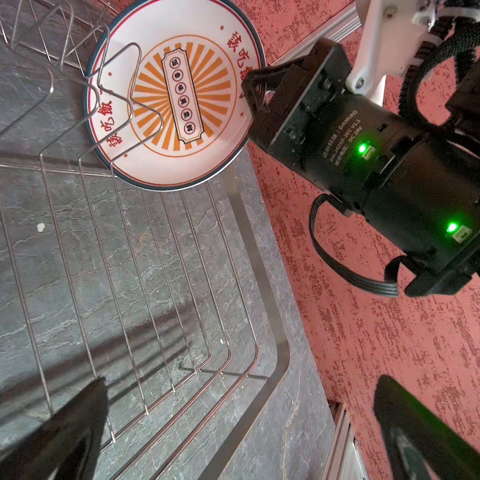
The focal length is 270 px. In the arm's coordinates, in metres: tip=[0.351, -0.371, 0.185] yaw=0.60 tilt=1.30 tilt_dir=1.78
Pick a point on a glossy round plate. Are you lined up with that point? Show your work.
Glossy round plate: pixel (197, 39)
Spot straight below the gripper: (29, 417)
Error right in the picture ≈ -0.029 m (measured parallel to the ground, though from here the point appears right of the landing spot)
Error up in the picture ≈ 0.273 m
Picture right, in the arm's axes = (cos(yaw), sin(yaw)) = (cos(0.60), sin(0.60)) = (0.825, 0.565)
Picture up, in the arm's axes = (-sin(yaw), cos(yaw)) = (-0.565, 0.825)
Move = error right × picture right + error up × picture up = -0.029 × (0.825, 0.565) + 0.273 × (-0.565, 0.825) = (-0.178, 0.209) m
New position = tip + move = (0.351, -0.371) + (-0.178, 0.209) = (0.173, -0.162) m
Distance to move = √((-0.178)² + 0.209²) = 0.275 m
Lined up (within 0.02 m)? 0.275 ≥ 0.02, so no
